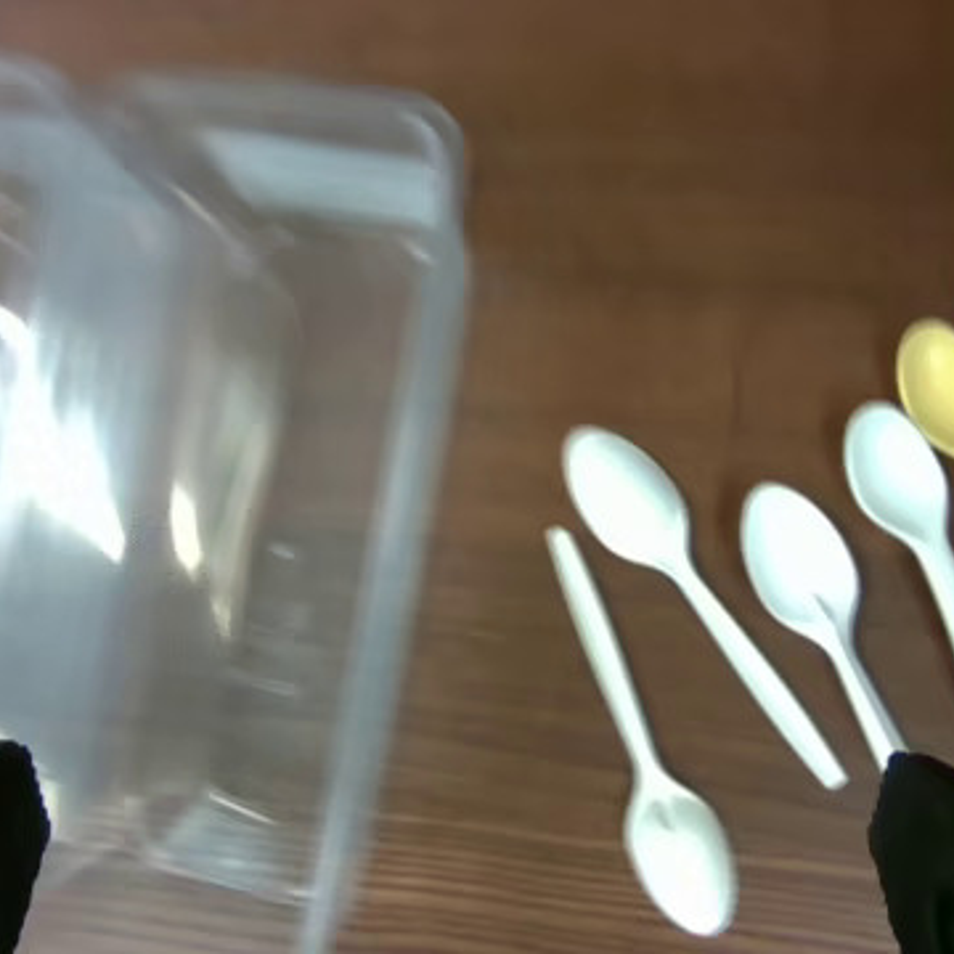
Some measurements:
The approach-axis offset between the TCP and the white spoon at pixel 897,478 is 23.3 cm.
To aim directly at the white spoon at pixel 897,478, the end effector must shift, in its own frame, down.
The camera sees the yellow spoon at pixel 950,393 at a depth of 33.4 cm.
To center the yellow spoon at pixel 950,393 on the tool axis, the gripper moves 19.1 cm to the right and 3.9 cm down.
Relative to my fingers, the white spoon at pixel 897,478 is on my right.
